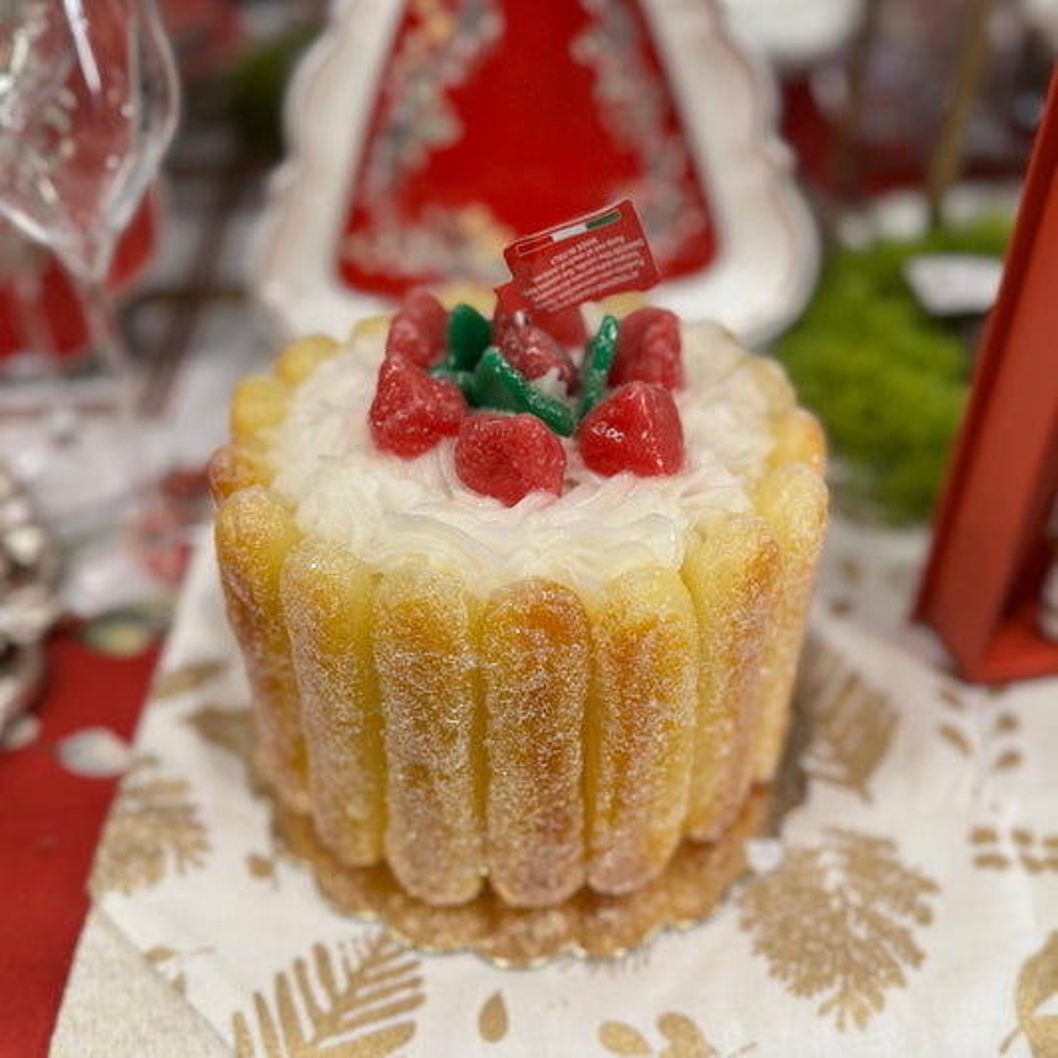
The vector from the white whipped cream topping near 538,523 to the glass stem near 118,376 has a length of 21.9 cm.
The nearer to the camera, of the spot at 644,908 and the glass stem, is the spot at 644,908.
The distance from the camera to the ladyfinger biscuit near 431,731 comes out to 47.5 cm.
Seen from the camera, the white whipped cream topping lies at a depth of 47.3 cm.
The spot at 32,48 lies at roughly 56.2 cm from the camera.
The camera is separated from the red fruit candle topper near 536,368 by 49.9 cm.
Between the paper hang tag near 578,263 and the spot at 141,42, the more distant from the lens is the spot at 141,42.
